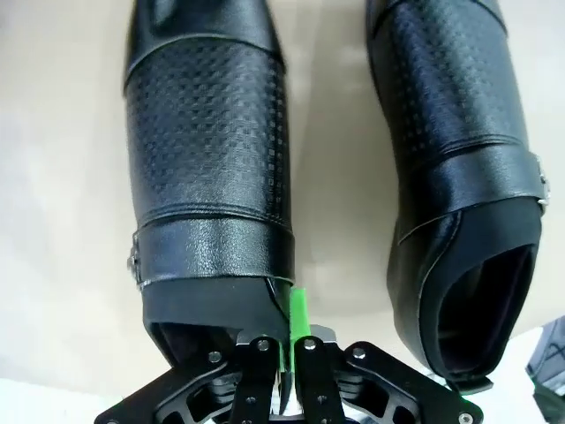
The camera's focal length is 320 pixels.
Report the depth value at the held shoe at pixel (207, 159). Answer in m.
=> It's about 0.12 meters away.
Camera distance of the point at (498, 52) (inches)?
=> Around 4 inches.
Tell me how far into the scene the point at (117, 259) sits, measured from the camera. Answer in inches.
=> The depth is 9 inches.
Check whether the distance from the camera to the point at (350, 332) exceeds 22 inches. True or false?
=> false
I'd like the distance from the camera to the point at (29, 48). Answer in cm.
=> Roughly 14 centimeters from the viewpoint.
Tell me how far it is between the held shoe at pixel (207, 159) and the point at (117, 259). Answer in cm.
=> That's roughly 14 centimeters.
